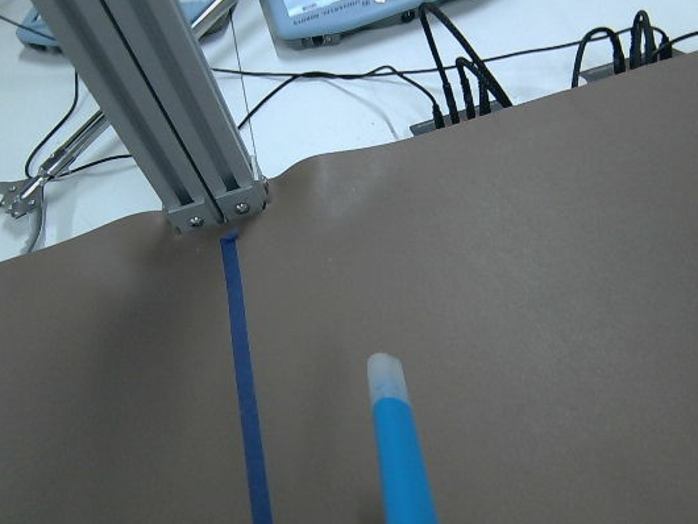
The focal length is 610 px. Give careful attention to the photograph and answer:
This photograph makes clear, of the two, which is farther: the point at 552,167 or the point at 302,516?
the point at 552,167

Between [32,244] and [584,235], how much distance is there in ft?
1.653

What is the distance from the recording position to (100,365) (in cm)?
38.7

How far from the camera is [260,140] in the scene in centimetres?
64.5

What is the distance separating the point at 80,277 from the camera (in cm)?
43.3

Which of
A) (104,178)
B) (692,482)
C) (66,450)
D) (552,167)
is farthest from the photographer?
(104,178)

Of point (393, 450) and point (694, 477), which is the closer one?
point (393, 450)

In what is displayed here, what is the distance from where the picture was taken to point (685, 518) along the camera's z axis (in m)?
0.271

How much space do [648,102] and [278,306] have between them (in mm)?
297

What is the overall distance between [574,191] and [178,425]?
11.15 inches

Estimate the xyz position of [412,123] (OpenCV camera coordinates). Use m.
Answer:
(0.065, -0.141, 0.612)

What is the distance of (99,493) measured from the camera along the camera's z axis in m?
0.338

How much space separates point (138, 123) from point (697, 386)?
1.113 feet

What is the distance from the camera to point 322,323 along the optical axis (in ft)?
1.218

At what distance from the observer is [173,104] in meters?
0.354

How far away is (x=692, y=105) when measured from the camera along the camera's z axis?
41.1 cm

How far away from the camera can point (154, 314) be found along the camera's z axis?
1.319 feet

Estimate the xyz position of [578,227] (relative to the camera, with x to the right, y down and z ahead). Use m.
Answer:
(0.144, -0.022, 0.374)

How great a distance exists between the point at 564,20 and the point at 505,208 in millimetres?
377

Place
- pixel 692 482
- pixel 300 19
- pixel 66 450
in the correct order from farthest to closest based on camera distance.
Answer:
pixel 300 19 > pixel 66 450 > pixel 692 482

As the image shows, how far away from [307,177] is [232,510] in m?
0.226

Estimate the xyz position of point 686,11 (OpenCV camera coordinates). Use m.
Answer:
(0.359, -0.267, 0.624)

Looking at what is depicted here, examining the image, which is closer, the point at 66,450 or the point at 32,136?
the point at 66,450
